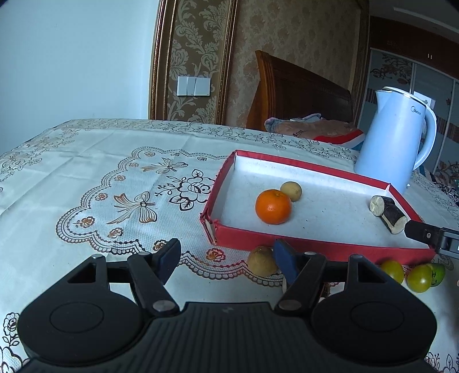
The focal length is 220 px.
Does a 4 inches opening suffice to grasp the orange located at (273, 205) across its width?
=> Yes
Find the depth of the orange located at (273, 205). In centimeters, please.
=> Maybe 23 centimeters.
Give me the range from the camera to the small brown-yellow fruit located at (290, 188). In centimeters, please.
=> Roughly 29 centimeters.
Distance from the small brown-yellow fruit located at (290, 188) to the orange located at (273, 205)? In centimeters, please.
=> Close to 7 centimeters.
